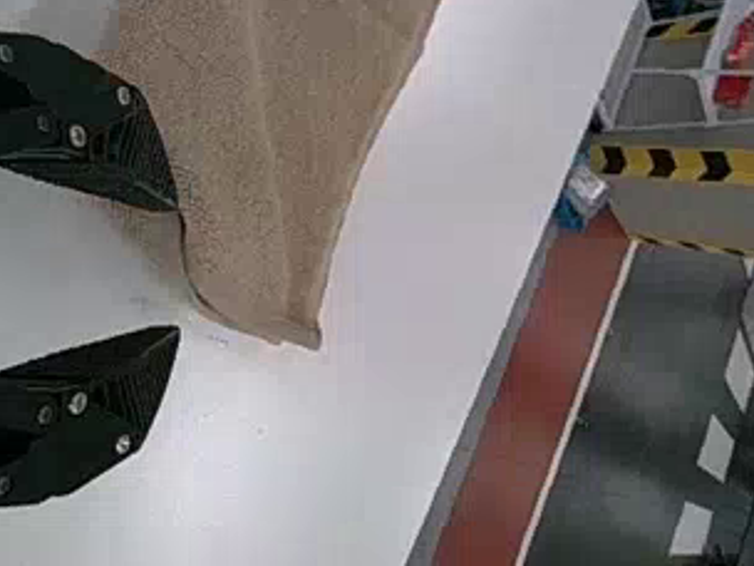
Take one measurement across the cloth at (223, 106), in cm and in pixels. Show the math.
Physical span: about 13.9 cm
Edge pixels: (107, 65), (364, 157)
Apparent span = sqrt((364 - 107)^2 + (157 - 65)^2) = 273 px
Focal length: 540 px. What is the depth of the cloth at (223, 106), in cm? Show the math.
Depth = focal length * physical span / apparent span = 540 * 13.9 / 273 = 27.5 cm
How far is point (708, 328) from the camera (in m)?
4.76
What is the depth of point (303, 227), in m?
0.29
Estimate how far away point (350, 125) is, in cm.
30.4
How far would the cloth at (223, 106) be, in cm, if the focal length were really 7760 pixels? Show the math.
Depth = focal length * physical span / apparent span = 7760 * 13.9 / 273 = 395.1 cm
